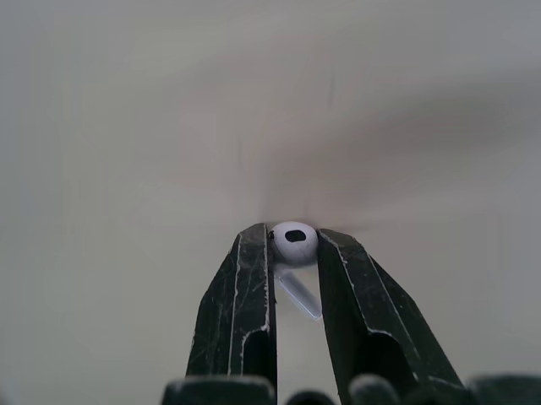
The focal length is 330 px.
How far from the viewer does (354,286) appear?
0.222 feet

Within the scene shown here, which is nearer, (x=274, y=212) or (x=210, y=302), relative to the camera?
(x=210, y=302)

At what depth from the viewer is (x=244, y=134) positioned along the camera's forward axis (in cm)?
9.7

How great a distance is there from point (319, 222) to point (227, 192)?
3.0 centimetres

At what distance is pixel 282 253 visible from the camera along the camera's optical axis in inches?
3.68

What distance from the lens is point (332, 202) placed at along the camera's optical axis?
0.102 metres

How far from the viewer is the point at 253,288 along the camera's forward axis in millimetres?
66

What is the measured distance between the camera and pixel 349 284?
0.069 meters

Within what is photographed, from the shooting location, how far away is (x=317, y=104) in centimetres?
9.2

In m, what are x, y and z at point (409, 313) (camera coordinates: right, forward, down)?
(0.026, 0.063, 0.021)

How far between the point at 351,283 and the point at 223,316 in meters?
0.027

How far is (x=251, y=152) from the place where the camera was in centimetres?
9.8

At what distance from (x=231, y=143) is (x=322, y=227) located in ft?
0.124

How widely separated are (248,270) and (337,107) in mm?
52

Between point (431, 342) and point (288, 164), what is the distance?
5.9 centimetres

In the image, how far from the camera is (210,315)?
0.205ft

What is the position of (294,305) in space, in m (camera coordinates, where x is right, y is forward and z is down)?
(0.007, 0.107, 0.032)

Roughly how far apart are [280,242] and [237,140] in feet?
0.106

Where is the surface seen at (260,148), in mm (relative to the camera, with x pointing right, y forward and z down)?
(-4, 98, -17)

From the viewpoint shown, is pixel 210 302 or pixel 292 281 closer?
pixel 210 302
